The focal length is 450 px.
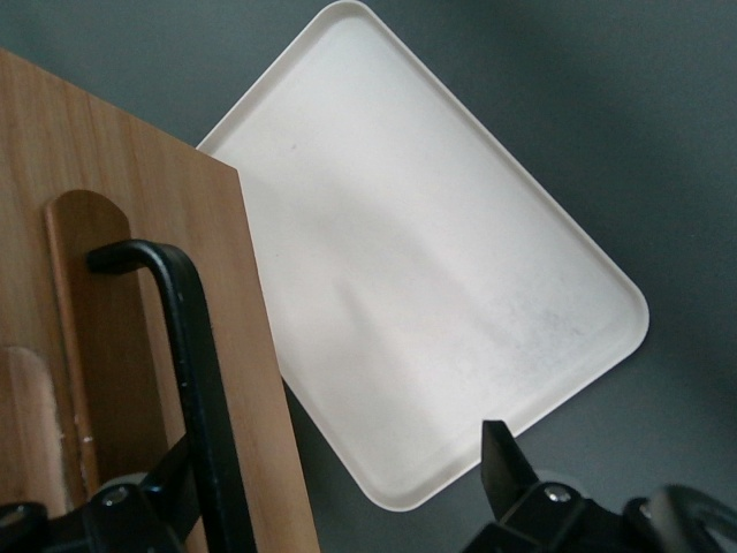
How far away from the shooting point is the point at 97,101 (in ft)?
0.546

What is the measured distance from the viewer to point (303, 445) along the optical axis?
402 millimetres

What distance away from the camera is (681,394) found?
1.027 ft

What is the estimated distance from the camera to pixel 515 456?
0.373 feet

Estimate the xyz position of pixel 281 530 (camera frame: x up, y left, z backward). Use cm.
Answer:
(-11.1, 4.0, -19.2)

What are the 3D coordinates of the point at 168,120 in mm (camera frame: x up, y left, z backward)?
(161, 211, -454)

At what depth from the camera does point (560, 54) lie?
0.341 m

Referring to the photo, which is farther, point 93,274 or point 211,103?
point 211,103

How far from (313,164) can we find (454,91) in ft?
0.449

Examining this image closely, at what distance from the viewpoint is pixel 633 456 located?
321mm

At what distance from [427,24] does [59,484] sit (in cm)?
39.3

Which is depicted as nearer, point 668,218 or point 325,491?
point 668,218

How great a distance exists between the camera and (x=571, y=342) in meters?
0.334

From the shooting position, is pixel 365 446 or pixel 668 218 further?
pixel 365 446

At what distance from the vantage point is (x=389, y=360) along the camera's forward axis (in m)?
0.377

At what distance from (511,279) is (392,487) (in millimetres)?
201

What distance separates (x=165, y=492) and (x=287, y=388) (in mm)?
307

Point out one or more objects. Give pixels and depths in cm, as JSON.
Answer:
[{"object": "handle", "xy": [183, 346], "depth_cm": 12.0}]
